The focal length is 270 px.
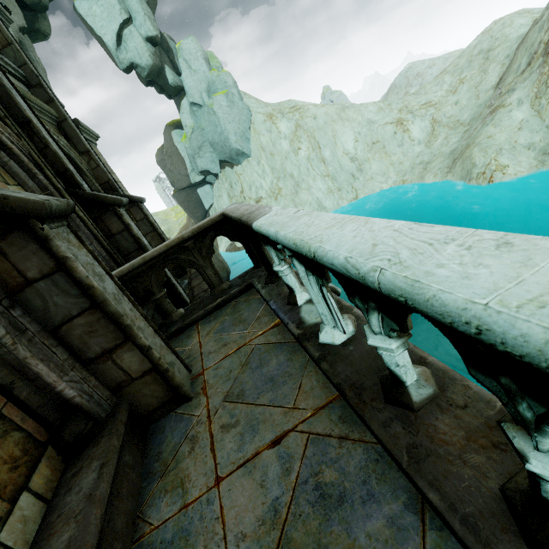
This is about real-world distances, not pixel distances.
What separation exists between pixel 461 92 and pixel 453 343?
29.5m

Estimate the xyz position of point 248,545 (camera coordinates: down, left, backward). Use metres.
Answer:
(1.70, 0.16, -1.72)

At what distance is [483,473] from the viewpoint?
141 cm

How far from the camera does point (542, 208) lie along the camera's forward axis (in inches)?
560

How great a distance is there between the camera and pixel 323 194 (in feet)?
85.9

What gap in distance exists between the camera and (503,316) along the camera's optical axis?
632 millimetres

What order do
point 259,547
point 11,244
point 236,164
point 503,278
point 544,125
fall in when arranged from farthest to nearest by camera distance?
point 236,164
point 544,125
point 11,244
point 259,547
point 503,278

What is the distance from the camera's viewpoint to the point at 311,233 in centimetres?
171

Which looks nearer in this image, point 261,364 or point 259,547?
point 259,547

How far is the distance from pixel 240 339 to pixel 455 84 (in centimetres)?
2953

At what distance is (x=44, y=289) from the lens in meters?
2.45

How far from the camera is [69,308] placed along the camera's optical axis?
2.55 metres

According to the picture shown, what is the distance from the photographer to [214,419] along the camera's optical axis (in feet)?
9.07

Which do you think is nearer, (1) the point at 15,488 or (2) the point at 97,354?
(1) the point at 15,488

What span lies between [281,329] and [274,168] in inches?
1062

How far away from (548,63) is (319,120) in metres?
15.8

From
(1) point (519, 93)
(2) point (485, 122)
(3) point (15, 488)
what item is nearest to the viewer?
(3) point (15, 488)

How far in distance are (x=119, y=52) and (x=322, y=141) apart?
18225 mm

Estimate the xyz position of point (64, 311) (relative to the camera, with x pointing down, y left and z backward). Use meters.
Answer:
(0.35, 1.95, -2.55)

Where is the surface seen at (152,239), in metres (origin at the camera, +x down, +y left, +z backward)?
(-1.08, 3.79, -8.52)

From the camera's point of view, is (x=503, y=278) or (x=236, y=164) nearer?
(x=503, y=278)

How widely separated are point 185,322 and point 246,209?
238 cm

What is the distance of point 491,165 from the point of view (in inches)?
632
